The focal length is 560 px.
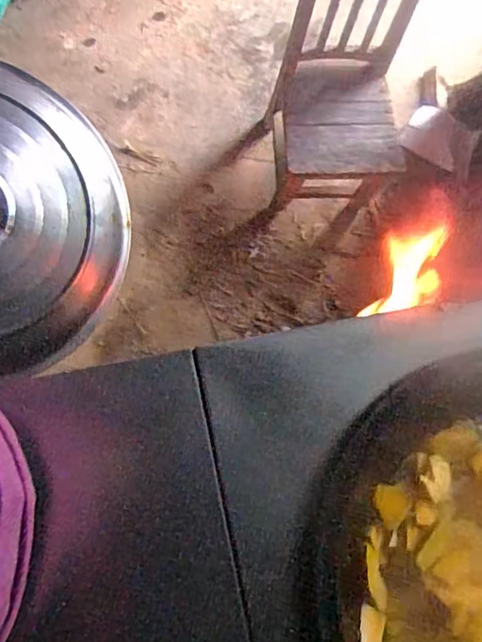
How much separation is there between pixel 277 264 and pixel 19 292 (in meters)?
0.946

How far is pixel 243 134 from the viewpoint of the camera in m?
1.649

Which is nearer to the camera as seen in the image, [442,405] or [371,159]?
[442,405]

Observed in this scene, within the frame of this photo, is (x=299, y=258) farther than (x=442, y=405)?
Yes

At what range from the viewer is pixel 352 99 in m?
1.429

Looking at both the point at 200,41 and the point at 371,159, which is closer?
the point at 371,159

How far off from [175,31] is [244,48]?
22.2 centimetres

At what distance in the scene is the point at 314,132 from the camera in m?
1.411

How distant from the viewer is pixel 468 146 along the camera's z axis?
167.7cm

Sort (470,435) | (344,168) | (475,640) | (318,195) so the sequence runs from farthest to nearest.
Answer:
(318,195)
(344,168)
(470,435)
(475,640)

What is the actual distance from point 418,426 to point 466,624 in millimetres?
198

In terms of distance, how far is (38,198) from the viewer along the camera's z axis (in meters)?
0.756

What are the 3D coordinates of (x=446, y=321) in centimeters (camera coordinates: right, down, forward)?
(22.4, 0.1, 62.8)

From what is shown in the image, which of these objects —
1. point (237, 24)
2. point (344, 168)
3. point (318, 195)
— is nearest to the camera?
point (344, 168)

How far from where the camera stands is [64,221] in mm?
771

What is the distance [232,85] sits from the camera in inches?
66.95

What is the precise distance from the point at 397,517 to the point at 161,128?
134.3 cm

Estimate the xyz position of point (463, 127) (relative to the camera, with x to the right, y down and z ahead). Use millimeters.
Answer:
(644, -566, 1668)

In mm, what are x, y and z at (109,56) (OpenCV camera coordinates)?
(-395, -792, 1630)

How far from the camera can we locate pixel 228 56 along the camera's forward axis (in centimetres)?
171.0

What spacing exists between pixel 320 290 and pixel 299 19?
26.83 inches

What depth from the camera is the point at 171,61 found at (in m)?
1.669

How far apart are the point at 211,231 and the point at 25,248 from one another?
89.1cm
